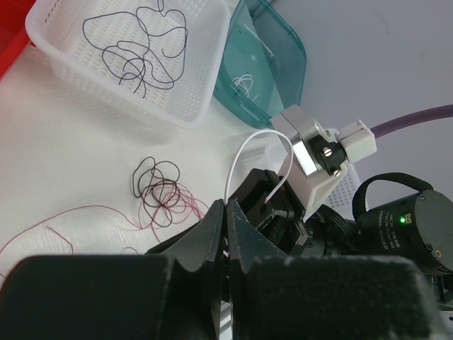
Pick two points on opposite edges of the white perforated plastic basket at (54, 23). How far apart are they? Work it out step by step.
True span ~ 27.5 cm
Edges: (51, 64), (219, 64)
Span in pixels = 219 - 51 = 168 px
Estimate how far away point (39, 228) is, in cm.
36.6
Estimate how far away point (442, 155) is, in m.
0.62
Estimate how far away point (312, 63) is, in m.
0.80
